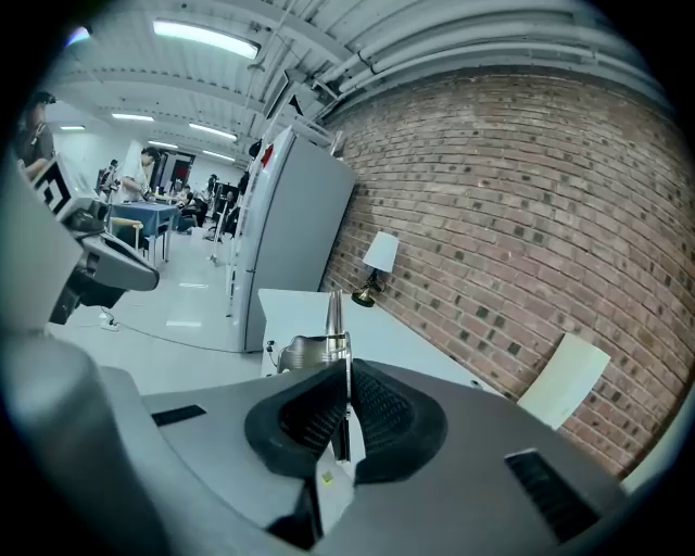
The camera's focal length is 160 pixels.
Find a desk. Give the pixel, then the depth in metres.
[290, 310], 0.574 m

What depth does the camera see pixel [256, 373] at (metres)?
0.964 m

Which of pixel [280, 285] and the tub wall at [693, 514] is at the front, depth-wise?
No tub wall in view, so I can't say.

What distance is pixel [432, 350] from the camera at (metres)?
0.622 m

